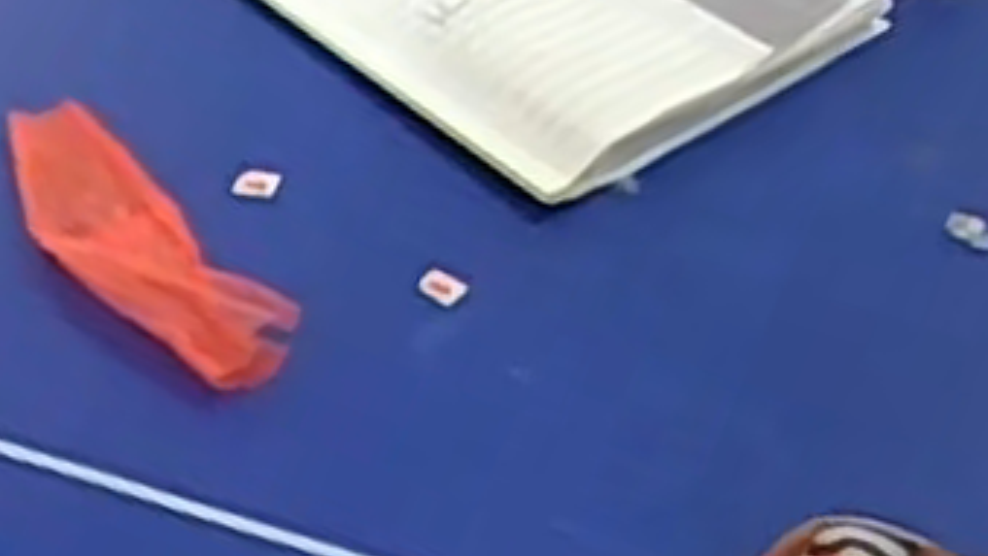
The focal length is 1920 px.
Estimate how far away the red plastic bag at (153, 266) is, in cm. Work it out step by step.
Opposite edges: (7, 120), (275, 373)
Physical span ≈ 10.2 cm
Span in the image = √((275 − 7)² + (373 − 120)²) = 369 px
Depth = focal length × physical span ÷ span in the image = 1920 × 10.2 ÷ 369 = 53.1 cm
